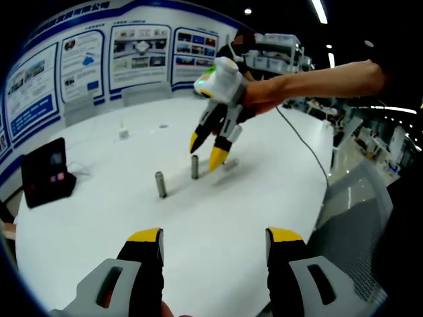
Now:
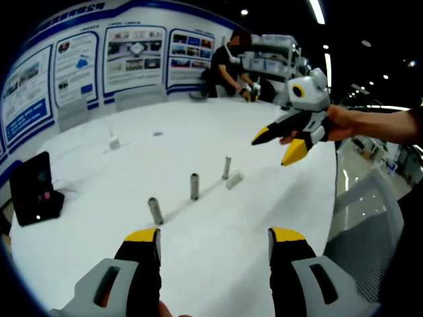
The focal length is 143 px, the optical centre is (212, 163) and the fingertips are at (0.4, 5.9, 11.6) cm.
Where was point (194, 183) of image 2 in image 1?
[194, 163]
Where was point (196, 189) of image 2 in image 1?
[196, 170]
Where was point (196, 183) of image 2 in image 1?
[196, 164]
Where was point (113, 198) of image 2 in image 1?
[122, 178]
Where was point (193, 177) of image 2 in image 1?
[193, 158]
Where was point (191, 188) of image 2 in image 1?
[192, 169]
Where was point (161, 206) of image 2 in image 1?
[166, 183]
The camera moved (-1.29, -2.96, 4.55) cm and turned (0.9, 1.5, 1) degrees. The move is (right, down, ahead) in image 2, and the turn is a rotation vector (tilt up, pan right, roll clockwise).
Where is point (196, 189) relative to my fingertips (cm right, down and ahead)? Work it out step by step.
Same point in image 1: (196, 170)
Lens distortion: too large to triangulate
Estimated depth ≈ 24.9 cm
Right of the camera ≈ -2.9 cm
Down from the camera ≈ 4.7 cm
Offset = (right, down, depth) - fingertips = (-2.9, 4.7, 24.9) - (0.4, 5.9, 11.6) = (-3.3, -1.2, 13.3) cm
Is that point where the fingertips would close? no
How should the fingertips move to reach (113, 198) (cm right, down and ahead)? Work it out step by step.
Same point in image 1: (122, 178)
Lens distortion: too large to triangulate
Estimated depth ≈ 23.5 cm
Right of the camera ≈ -20.2 cm
Down from the camera ≈ 7.1 cm
Offset = (right, down, depth) - fingertips = (-20.2, 7.1, 23.5) - (0.4, 5.9, 11.6) = (-20.6, 1.2, 11.9) cm
Is that point where the fingertips would close? no
